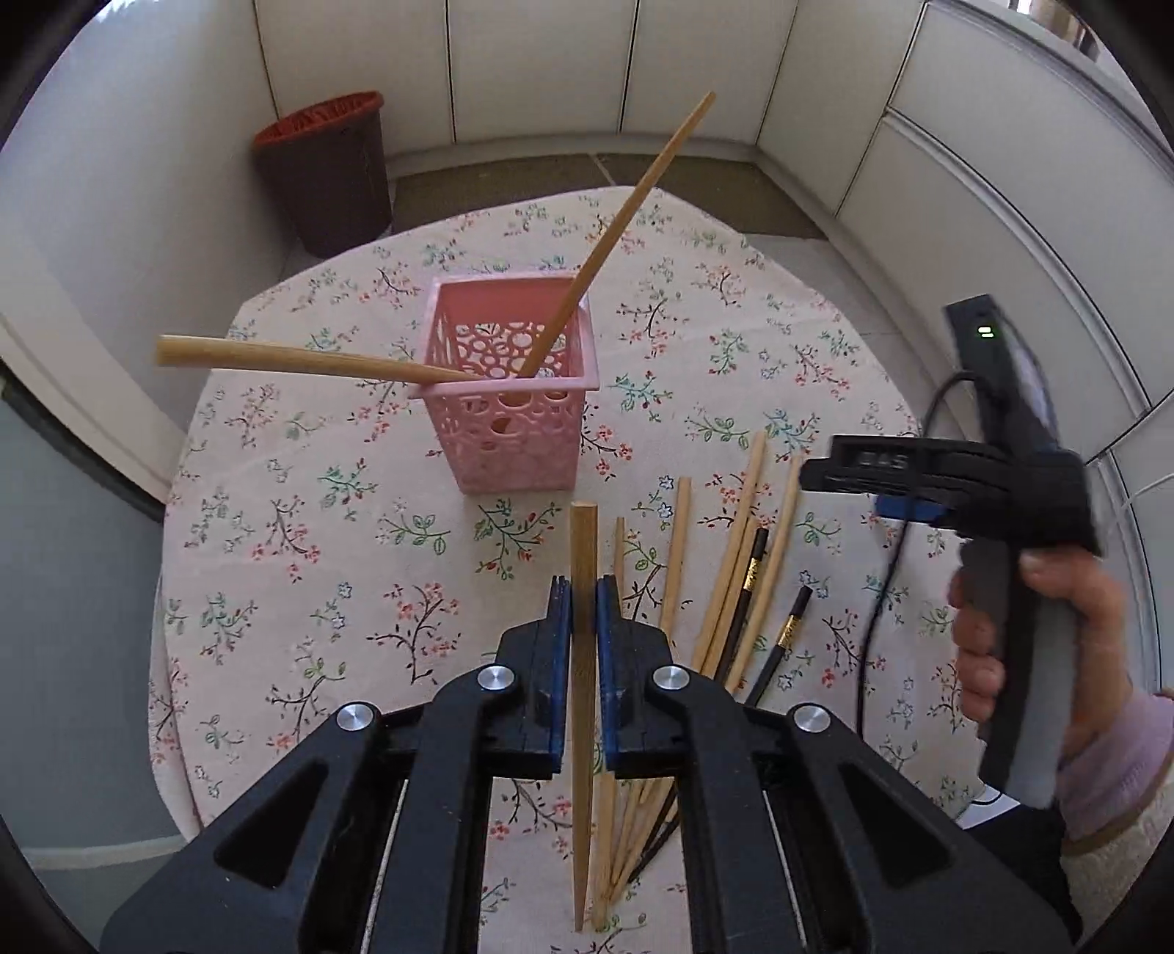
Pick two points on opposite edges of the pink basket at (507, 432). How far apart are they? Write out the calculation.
Actual size ≈ 7.2 cm
Edges: (420, 387), (598, 379)
Size in the image = √((598 - 420)² + (387 - 379)²) = 178 px
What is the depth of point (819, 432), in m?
0.300
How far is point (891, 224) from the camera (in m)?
0.652
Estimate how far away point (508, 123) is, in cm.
80.5
